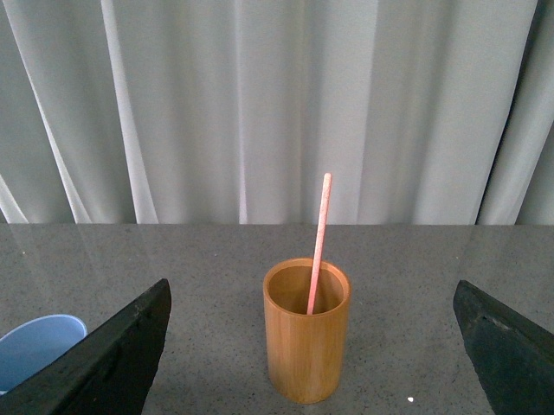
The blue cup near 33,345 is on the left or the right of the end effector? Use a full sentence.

In the photo, the blue cup near 33,345 is found to the left of the gripper.

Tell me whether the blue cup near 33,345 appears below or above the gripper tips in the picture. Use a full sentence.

The blue cup near 33,345 appears below the gripper tips in the picture.

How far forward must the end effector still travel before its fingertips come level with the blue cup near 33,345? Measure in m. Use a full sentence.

Along where the gripper points, the separation between its tips and the blue cup near 33,345 is 0.131 meters.

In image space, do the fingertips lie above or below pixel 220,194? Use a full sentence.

The fingertips appear below pixel 220,194 in the image.

